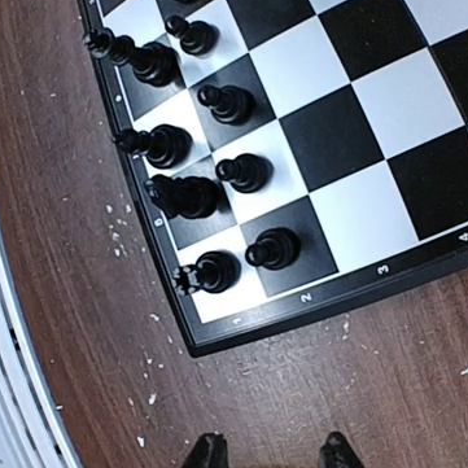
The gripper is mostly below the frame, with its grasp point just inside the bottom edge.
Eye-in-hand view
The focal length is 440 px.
The side-to-side move that centers the gripper on the black pawn at x=198, y=36 is 0.030 m to the left.
Along the tool axis, the black pawn at x=198, y=36 sits beyond the tool tip by 0.126 m.
To point right at the board at x=437, y=69, I need to shift 0.060 m to the right and 0.077 m up.
The TCP, moving up or down in the tool frame to center on the black pawn at x=198, y=36, needs to go 0.086 m up.
The approach-axis offset between the TCP and the board at x=437, y=69 is 0.091 m.
